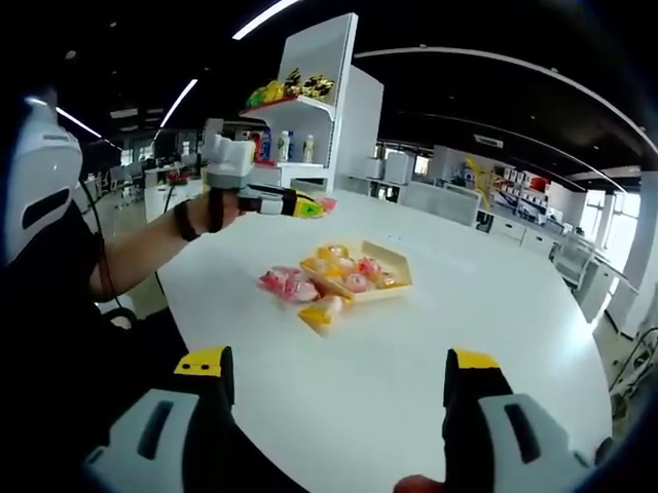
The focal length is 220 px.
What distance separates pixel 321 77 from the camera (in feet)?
3.037

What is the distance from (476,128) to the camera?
4338 millimetres

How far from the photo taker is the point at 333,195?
120.9cm

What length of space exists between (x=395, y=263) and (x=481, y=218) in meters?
2.369

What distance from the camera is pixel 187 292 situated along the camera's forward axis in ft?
0.952

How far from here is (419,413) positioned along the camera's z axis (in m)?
0.164

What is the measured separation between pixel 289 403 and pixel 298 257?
0.325 m

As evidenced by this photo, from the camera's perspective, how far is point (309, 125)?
1189 mm

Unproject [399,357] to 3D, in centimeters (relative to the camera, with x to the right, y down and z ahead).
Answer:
(7.6, 13.9, 23.9)

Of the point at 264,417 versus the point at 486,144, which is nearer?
the point at 264,417

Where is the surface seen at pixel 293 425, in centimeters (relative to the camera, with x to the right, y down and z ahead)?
(-4.1, 16.4, 14.6)

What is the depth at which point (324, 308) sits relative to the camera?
0.288 meters

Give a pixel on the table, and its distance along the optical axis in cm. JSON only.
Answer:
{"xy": [495, 308], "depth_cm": 34.3}

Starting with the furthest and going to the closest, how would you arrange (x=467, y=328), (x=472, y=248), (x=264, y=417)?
(x=472, y=248) > (x=467, y=328) > (x=264, y=417)

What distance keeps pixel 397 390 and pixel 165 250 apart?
387 mm

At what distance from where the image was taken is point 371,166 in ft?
8.923

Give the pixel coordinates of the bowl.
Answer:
(396, 269)

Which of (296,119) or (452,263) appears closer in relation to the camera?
(452,263)

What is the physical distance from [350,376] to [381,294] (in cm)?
15.0
